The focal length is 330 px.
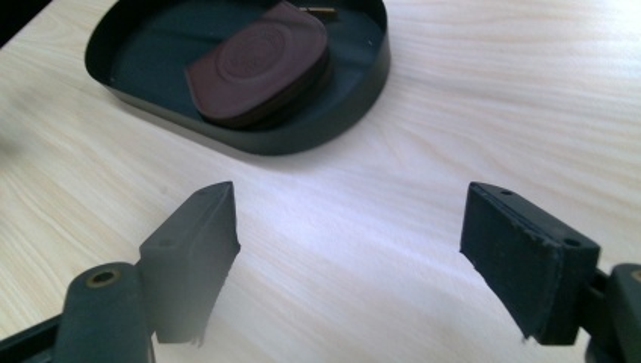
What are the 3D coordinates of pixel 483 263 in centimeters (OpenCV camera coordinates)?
(4.6, 2.3, 9.2)

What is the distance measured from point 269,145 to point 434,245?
0.117 meters

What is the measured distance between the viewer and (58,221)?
25.9 cm

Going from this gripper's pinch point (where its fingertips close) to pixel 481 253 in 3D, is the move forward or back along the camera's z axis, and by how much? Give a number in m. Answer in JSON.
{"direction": "back", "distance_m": 0.020}

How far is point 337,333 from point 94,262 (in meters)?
0.181

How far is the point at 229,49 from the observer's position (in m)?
0.247

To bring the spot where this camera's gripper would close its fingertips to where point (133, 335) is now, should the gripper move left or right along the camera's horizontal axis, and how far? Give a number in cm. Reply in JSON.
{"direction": "left", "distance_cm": 3.7}

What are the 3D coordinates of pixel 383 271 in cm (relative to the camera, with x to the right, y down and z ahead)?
(3.4, 4.8, 17.5)

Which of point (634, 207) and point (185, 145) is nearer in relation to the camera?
point (634, 207)

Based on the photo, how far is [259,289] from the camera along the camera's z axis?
0.189 m

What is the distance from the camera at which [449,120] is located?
204mm

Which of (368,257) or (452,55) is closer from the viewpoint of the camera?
(368,257)

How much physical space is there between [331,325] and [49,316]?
19.7 centimetres

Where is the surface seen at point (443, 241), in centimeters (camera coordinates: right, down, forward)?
(6.6, 3.2, 17.4)

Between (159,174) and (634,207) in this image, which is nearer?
(634,207)

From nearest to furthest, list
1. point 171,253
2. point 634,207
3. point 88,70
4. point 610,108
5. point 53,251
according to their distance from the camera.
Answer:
point 171,253 → point 634,207 → point 610,108 → point 53,251 → point 88,70

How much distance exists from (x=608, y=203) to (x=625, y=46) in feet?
0.340

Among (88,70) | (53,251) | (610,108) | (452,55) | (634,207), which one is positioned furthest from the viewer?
(88,70)

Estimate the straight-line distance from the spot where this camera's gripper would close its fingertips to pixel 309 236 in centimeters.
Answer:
8.8

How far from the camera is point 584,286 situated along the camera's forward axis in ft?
0.220

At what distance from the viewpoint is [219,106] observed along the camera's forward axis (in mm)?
223

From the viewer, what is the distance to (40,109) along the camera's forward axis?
0.339 meters

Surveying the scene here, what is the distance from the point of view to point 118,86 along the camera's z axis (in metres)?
0.317

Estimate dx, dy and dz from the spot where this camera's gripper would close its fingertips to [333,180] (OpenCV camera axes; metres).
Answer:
(0.000, -0.007, 0.095)

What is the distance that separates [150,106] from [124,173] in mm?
57

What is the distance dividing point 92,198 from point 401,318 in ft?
0.808

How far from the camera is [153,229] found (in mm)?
229
